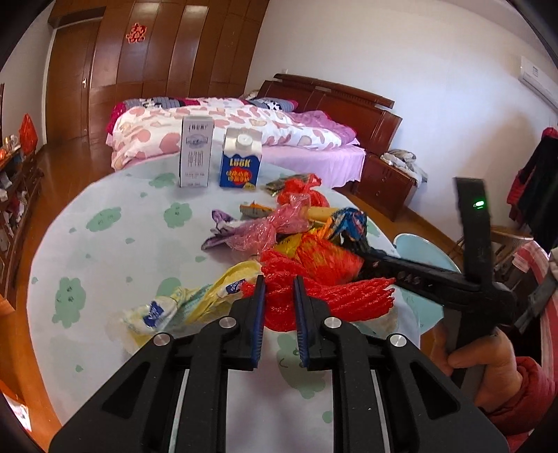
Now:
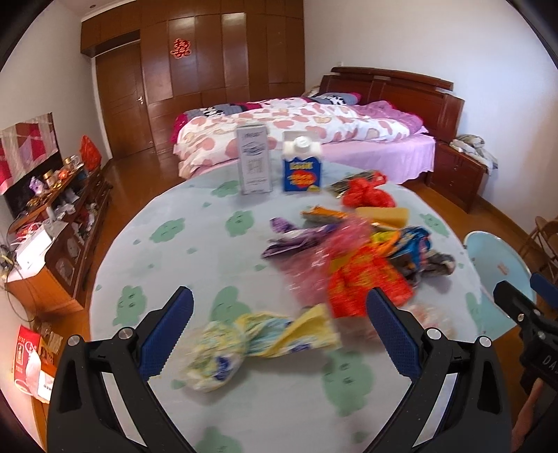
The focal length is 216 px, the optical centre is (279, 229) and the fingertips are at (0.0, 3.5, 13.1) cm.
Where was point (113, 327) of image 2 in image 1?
[54, 325]
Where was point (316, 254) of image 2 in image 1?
[257, 231]
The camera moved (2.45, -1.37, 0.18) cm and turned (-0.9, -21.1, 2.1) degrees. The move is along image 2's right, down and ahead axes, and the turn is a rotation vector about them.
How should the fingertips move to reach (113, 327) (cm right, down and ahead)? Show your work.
Match in image 1: (54, 325)
Lens distortion: too large to triangulate
Depth by eye: about 17.4 cm
Right of the camera: about -19.2 cm
Down from the camera: about 11.4 cm
From the fingertips = (right, down, depth) - fingertips = (-19.2, 11.4, 17.4) - (0.0, 3.5, 13.1) = (-19.2, 7.9, 4.3) cm
Between the fingers? no
